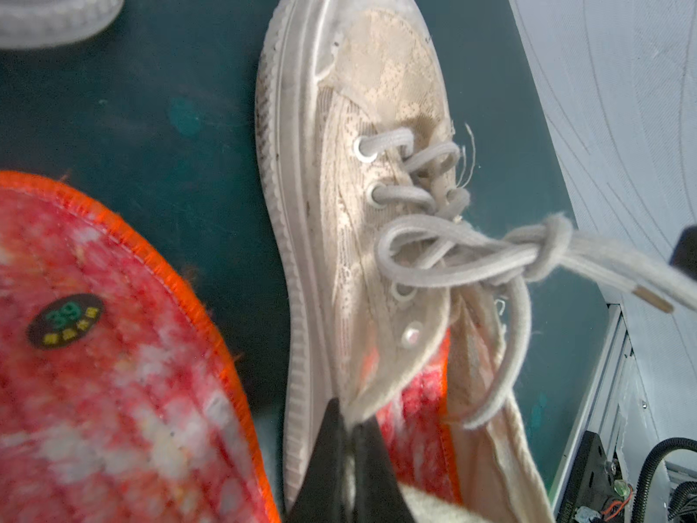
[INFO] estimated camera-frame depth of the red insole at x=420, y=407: 5 inches
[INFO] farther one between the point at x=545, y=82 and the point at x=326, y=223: the point at x=545, y=82
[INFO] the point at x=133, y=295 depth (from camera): 4 inches
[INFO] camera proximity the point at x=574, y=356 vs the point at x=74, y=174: the point at x=74, y=174
